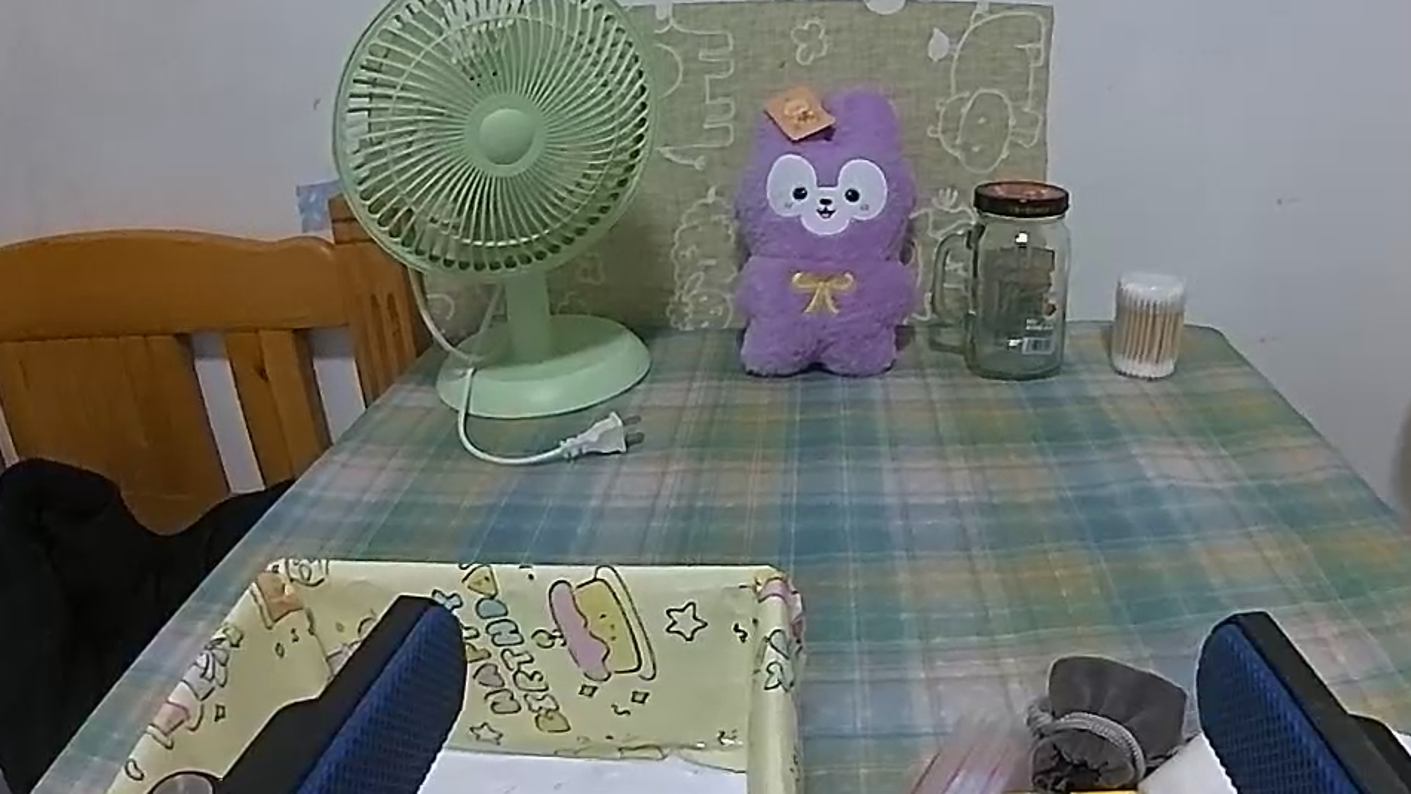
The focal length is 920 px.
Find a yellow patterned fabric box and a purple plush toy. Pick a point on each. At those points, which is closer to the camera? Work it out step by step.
Yellow patterned fabric box: at (663, 673), depth ≈ 30.6 cm
Purple plush toy: at (828, 204), depth ≈ 68.2 cm
Comparison: 30.6 < 68.2
Closer to the camera: yellow patterned fabric box
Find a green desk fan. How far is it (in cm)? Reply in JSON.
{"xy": [490, 137], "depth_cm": 52.4}
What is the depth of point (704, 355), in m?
0.742
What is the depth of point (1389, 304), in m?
0.799
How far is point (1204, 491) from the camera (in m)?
0.523
